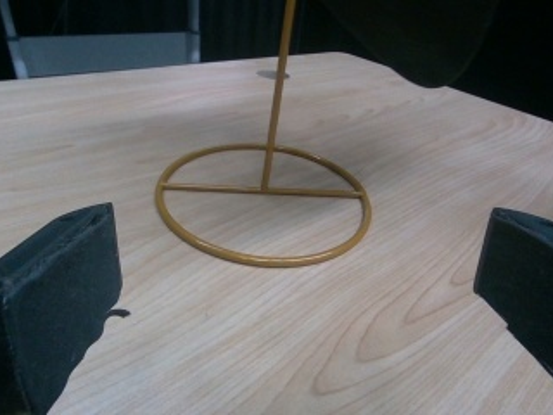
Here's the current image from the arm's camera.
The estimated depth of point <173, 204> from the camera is 10.3in.
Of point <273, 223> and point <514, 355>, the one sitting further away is point <273, 223>.
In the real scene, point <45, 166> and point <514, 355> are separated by 13.0in, point to point.
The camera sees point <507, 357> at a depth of 7.5in.
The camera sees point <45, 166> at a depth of 11.1in.
